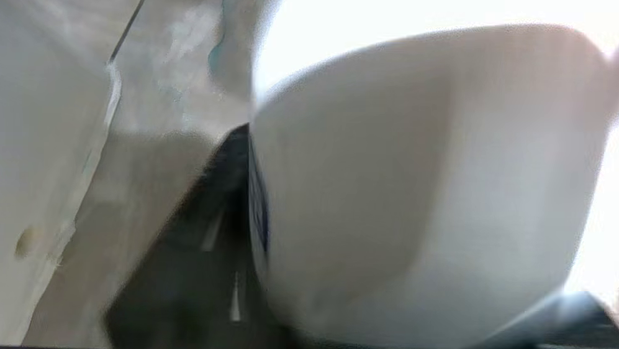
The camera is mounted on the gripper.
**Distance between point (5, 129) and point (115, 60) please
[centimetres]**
10.4 centimetres

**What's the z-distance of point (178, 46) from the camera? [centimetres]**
30.5 centimetres

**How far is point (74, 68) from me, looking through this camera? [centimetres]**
25.1 centimetres

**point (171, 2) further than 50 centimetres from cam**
Nope

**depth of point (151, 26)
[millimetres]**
305 millimetres

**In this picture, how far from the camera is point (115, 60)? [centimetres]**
29.2 centimetres

